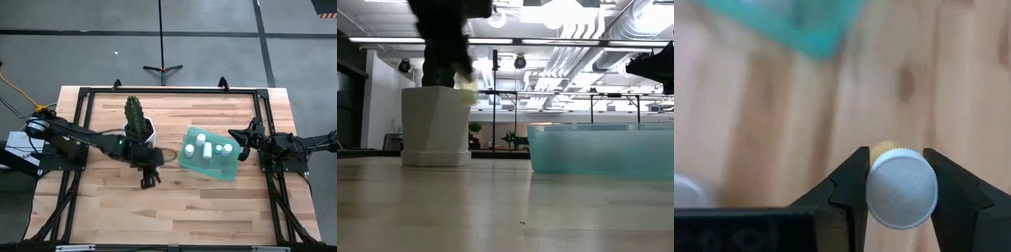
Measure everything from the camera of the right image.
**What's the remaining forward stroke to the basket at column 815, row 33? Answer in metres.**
About 0.182m.

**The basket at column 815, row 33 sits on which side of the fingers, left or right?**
Left.

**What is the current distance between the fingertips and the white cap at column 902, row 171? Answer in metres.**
About 0.027m.

